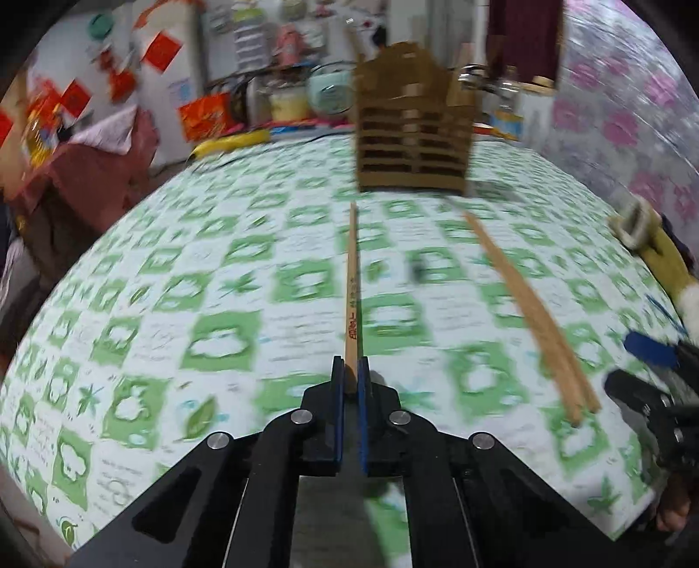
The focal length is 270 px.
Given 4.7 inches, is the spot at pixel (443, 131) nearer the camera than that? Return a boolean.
False
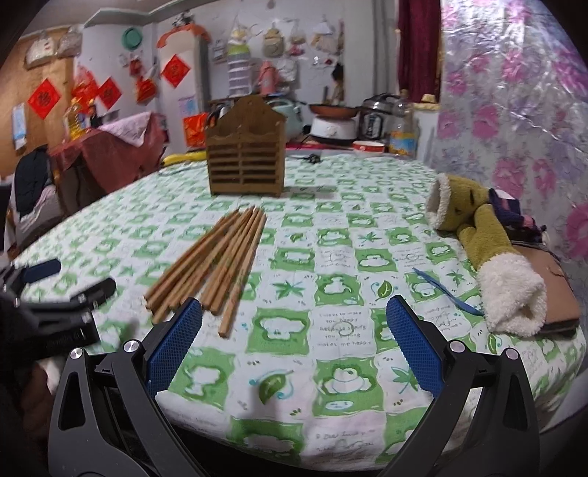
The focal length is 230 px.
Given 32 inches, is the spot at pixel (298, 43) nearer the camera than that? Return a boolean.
False
